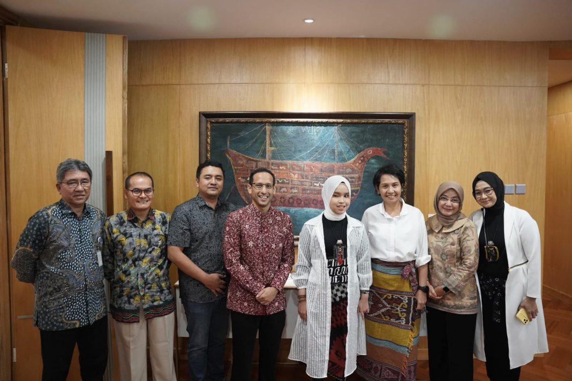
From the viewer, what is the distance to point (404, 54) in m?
3.34

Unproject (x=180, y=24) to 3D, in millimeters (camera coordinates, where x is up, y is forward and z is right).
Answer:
(1363, 3006, -865)

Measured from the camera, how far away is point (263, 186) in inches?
90.3

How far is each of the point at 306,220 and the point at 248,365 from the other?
4.53 feet

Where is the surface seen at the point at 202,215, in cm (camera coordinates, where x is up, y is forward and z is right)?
(-17, 243, -56)

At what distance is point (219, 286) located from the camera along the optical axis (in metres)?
2.39

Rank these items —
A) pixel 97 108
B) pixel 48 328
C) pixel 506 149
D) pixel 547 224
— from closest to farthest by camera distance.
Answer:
pixel 48 328 < pixel 97 108 < pixel 506 149 < pixel 547 224

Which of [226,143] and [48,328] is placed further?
[226,143]

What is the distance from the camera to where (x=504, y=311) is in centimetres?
242

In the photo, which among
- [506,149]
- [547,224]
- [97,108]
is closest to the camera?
[97,108]

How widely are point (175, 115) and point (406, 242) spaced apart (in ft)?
7.47

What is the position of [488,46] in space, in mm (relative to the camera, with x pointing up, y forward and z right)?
(1320, 3355, 1856)

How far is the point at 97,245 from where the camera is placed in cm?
222

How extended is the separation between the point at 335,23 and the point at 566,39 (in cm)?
217

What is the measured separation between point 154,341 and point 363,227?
1549 millimetres

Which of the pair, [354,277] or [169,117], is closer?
[354,277]

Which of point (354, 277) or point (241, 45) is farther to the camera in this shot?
point (241, 45)

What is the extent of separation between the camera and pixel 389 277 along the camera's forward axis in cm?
243

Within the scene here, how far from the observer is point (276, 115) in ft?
10.8

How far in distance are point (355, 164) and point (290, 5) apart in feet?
4.67

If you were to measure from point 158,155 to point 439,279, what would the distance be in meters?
2.54

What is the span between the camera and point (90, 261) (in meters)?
2.16

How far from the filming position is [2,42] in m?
2.74
